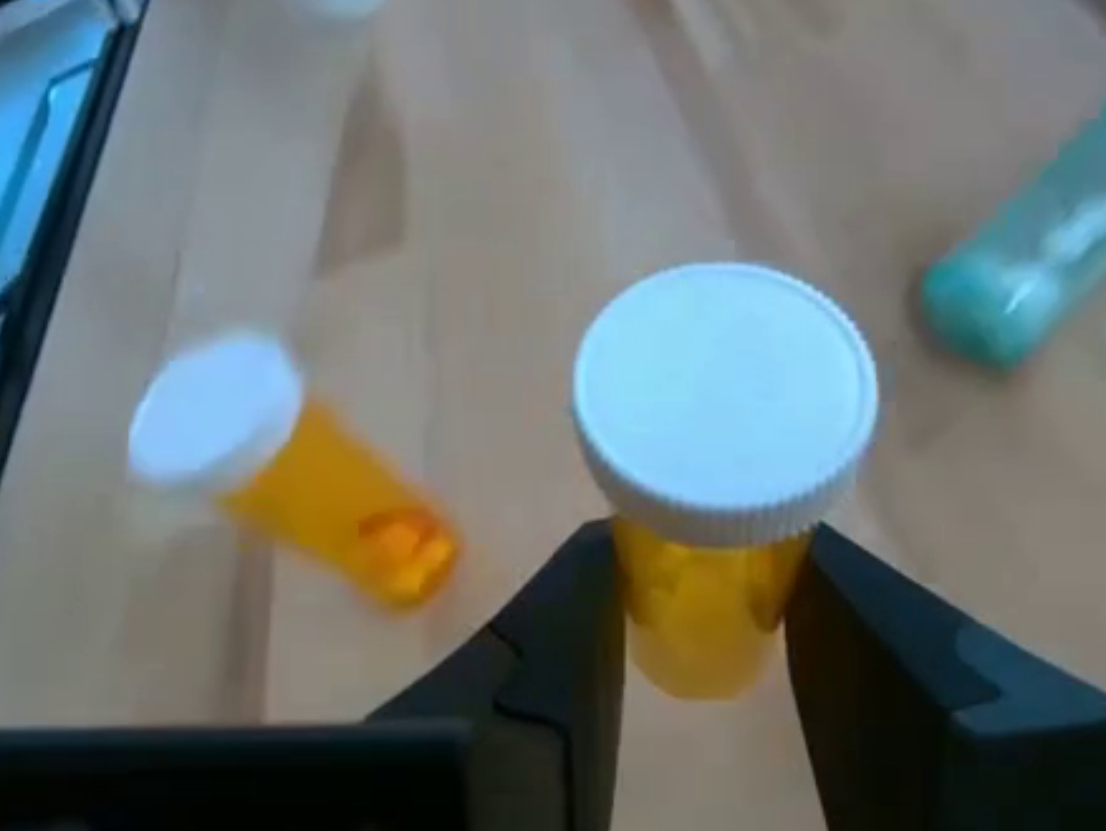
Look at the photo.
How wide do my fingers need to spread to hold the white cap at x=723, y=362? Use millimeters. Use a full sentence.
Answer:
To grasp the white cap at x=723, y=362, the gripper must open about 25 mm.
